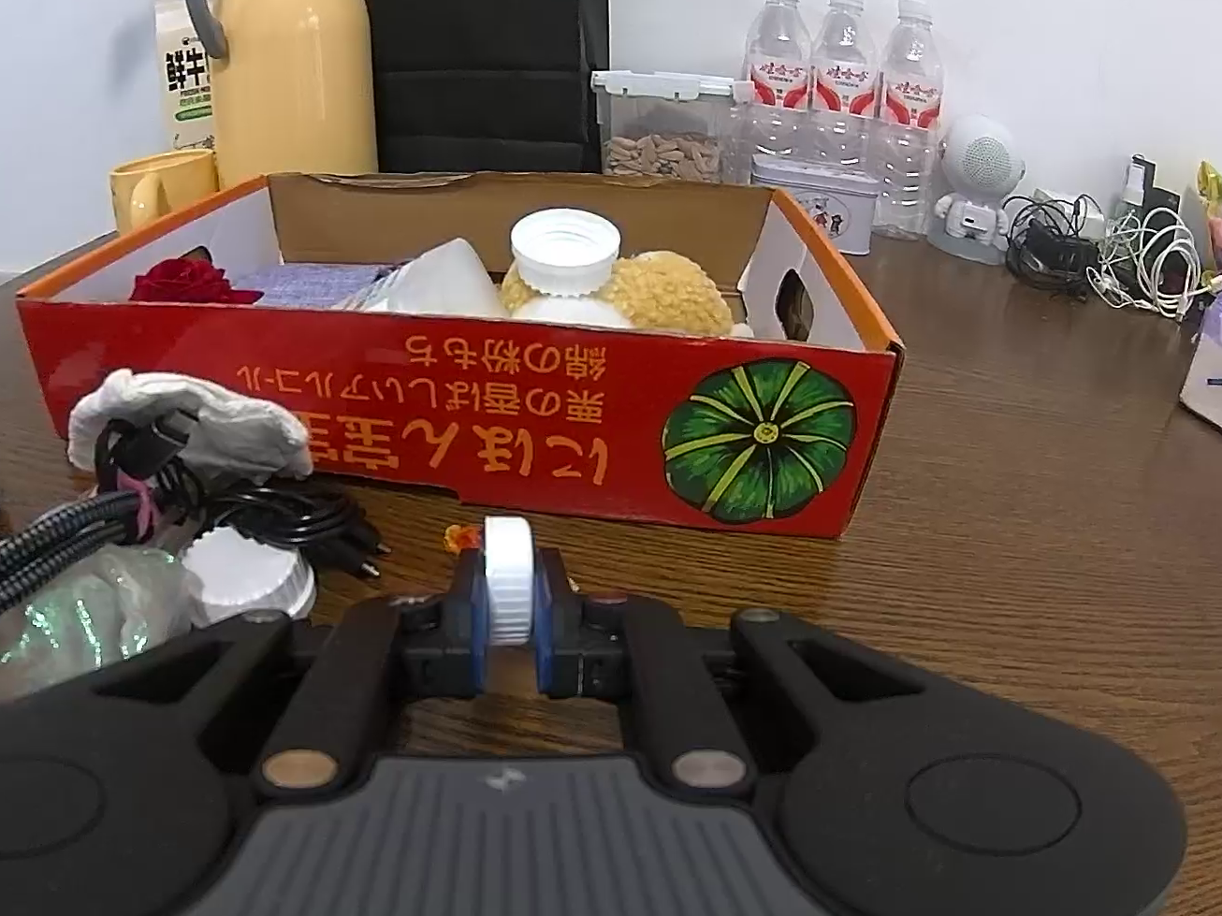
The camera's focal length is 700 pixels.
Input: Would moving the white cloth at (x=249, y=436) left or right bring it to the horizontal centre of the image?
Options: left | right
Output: right
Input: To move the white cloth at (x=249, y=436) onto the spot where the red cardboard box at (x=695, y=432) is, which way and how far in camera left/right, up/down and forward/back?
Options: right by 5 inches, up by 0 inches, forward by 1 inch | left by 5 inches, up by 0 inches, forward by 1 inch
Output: right by 5 inches, up by 0 inches, forward by 1 inch
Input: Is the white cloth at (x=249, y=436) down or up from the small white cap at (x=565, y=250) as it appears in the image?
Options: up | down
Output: down
